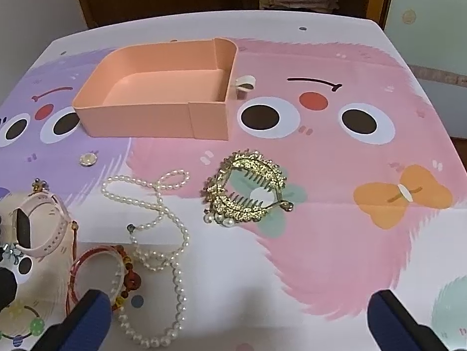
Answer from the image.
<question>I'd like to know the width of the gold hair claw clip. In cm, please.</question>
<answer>7.6 cm</answer>
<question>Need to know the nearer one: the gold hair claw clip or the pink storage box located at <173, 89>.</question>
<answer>The gold hair claw clip</answer>
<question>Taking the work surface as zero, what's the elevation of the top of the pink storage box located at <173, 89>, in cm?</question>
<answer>4.6 cm</answer>
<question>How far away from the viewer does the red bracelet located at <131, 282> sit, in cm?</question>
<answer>22.3 cm</answer>
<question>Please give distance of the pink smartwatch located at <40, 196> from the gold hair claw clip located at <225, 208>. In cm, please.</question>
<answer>19.0 cm</answer>
